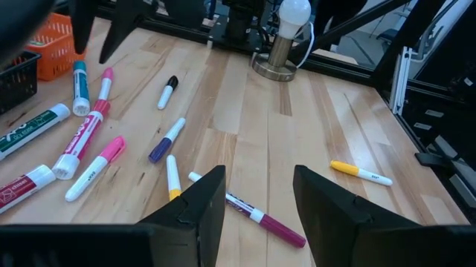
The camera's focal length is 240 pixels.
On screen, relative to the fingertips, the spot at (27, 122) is higher.
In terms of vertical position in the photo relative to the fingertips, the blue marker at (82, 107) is further up.
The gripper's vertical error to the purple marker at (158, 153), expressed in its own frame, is 0.06 metres down.
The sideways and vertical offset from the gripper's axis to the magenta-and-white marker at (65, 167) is 0.18 metres left and 0.05 metres down.
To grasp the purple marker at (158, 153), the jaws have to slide left.
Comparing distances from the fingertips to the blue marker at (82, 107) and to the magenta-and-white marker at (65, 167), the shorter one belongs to the magenta-and-white marker.
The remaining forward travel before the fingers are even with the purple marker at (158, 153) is 0.15 metres.
